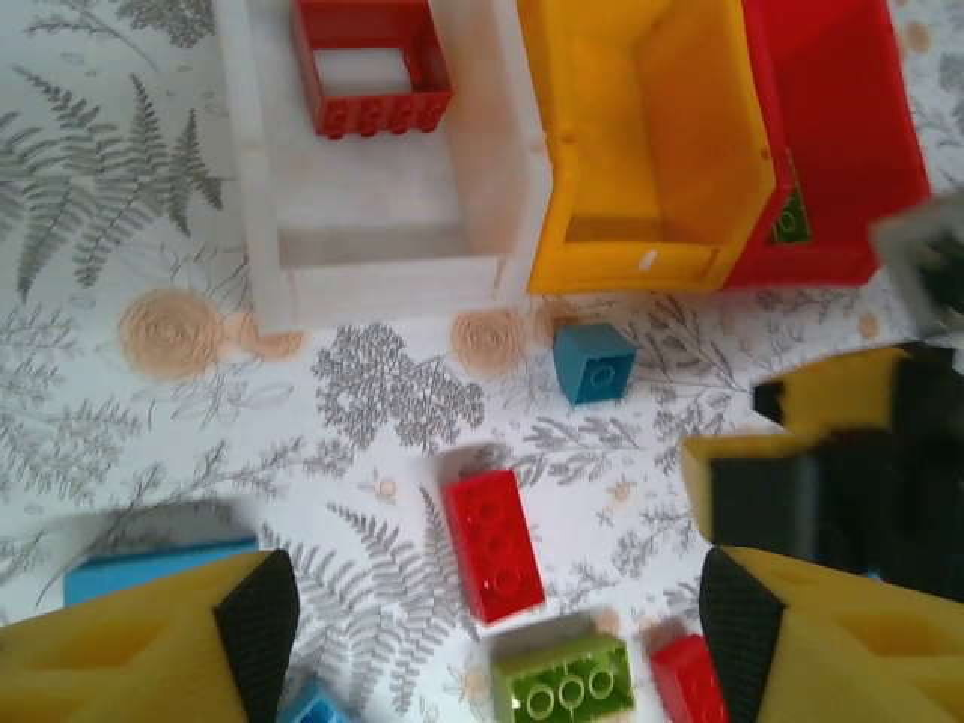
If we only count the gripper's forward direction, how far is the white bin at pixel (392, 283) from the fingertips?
That'd be 0.169 m.
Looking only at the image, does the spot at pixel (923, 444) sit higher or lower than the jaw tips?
In the image, the spot at pixel (923, 444) appears higher than the jaw tips.
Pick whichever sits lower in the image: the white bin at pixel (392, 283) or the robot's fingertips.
In the image, the robot's fingertips appear lower than the white bin at pixel (392, 283).
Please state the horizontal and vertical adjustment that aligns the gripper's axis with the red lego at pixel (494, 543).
You'd move 0.001 m right and 0.119 m down.
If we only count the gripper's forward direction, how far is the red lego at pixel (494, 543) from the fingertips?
That'd be 0.136 m.
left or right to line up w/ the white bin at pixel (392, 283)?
Left!
